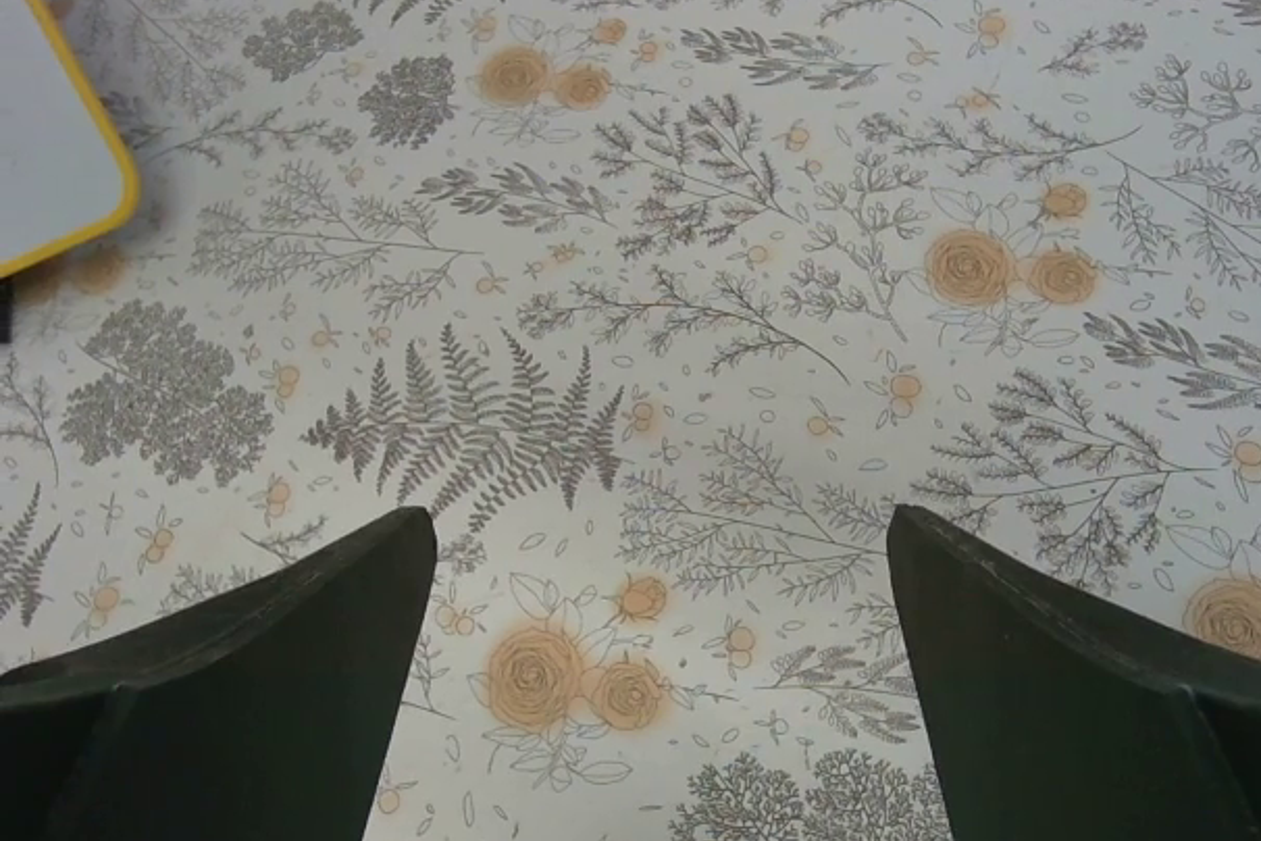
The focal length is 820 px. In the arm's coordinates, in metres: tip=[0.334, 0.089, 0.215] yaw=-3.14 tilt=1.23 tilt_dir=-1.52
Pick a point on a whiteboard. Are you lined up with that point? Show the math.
Whiteboard: pixel (67, 171)
Going straight down, the gripper lands at: (735, 633)
Error right in the image ≈ -0.326 m
Error up in the image ≈ 0.223 m
Image right, in the arm's axes = (cos(yaw), sin(yaw)) = (cos(-3.14), sin(-3.14)) = (-1.000, -0.002)
Image up, in the arm's axes = (-sin(yaw), cos(yaw)) = (0.002, -1.000)
Move = error right × image right + error up × image up = -0.326 × (-1.000, -0.002) + 0.223 × (0.002, -1.000) = (0.326, -0.222) m
Goal = tip + move = (0.334, 0.089) + (0.326, -0.222) = (0.660, -0.133) m
Length of the move = √(0.326² + (-0.222)²) = 0.394 m
Lined up (within 0.02 m)? 0.394 ≥ 0.02, so no
